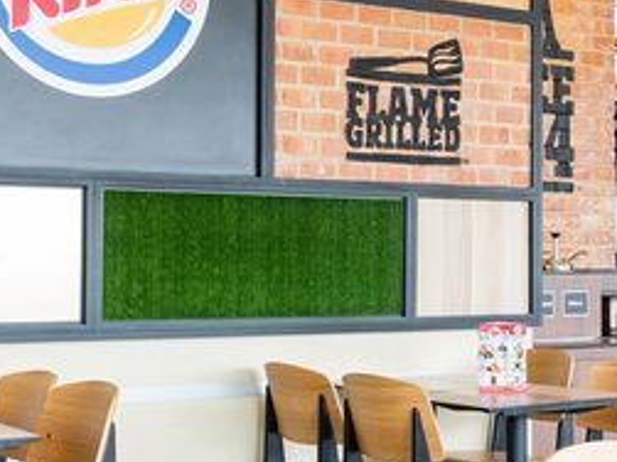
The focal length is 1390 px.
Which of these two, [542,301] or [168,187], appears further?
[542,301]

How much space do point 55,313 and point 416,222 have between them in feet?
4.85

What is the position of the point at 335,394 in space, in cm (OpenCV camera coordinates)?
(9, 53, 453)

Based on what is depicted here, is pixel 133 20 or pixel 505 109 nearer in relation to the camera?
pixel 133 20

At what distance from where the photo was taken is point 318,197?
502cm

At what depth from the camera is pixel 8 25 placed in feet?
14.5

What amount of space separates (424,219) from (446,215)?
0.11m

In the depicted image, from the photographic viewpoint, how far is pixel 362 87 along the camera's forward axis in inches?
202

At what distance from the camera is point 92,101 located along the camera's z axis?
14.9ft

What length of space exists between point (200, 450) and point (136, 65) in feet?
4.36

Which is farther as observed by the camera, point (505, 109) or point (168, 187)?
point (505, 109)

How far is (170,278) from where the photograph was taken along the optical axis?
4699mm

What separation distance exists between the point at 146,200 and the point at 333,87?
864 millimetres

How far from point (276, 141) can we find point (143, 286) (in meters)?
0.72

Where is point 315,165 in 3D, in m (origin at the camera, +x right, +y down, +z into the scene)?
(0.03, -0.24, 5.01)

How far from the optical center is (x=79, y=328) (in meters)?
4.51

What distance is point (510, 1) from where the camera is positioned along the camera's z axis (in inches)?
217

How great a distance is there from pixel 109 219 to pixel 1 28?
0.71m

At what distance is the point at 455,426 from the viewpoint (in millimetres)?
5483

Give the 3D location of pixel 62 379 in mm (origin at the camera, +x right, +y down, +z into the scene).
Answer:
(-793, 480, 4505)

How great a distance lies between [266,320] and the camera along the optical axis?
489 cm
